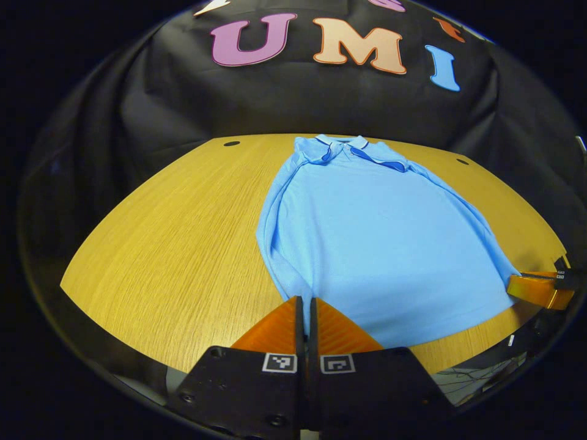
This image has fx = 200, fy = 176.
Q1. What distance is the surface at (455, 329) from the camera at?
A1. 105 millimeters

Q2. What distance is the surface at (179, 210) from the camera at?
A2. 268 millimeters

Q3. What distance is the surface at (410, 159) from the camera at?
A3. 449 millimeters

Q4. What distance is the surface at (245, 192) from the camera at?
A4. 302 millimeters

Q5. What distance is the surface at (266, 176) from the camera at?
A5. 348 millimeters

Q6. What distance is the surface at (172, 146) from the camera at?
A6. 624 millimeters

